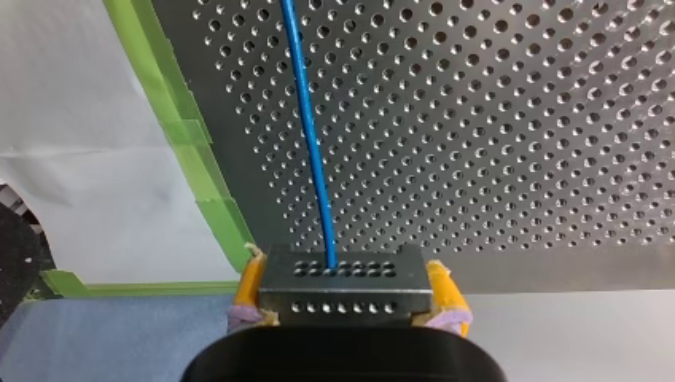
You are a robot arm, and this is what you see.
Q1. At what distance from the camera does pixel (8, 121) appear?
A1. 48.6 cm

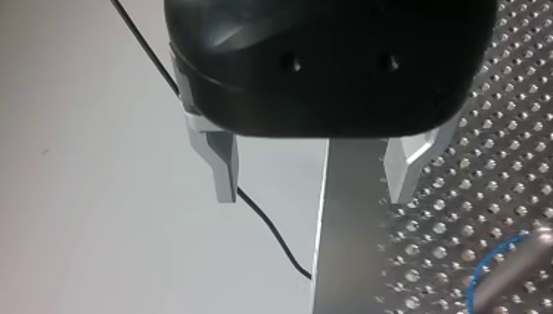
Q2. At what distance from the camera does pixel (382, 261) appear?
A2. 34.1 cm

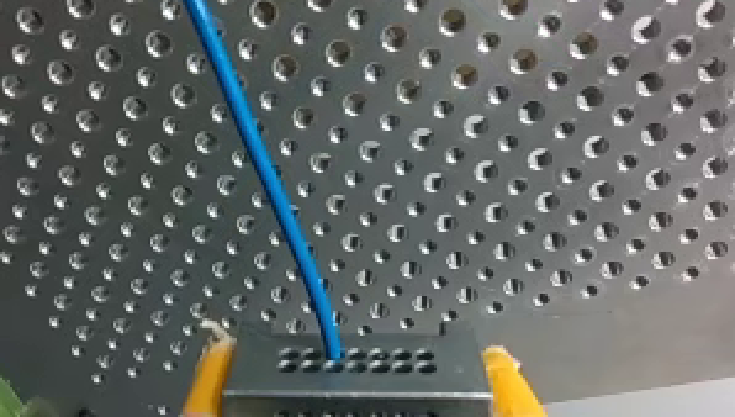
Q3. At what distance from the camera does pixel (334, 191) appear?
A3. 29.5 cm

